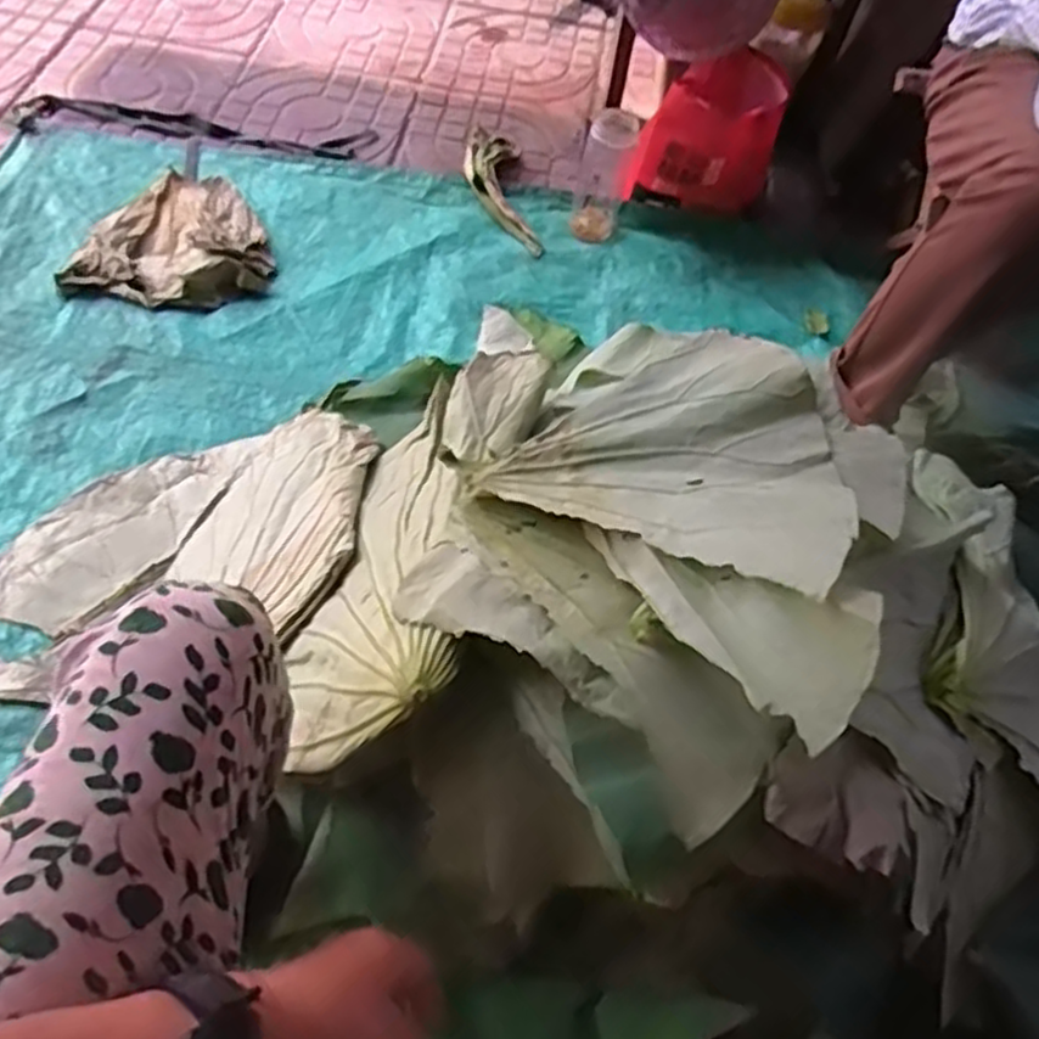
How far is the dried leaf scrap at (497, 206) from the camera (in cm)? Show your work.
Edge pixels: (501, 136), (533, 257)
Real size ≈ 18.6 cm
Size in the image = √((533 - 501)² + (257 - 136)²) = 125 px
Focal length ≈ 860 px
Depth = focal length × real size / size in the image = 860 × 18.6 / 125 = 128.0 cm
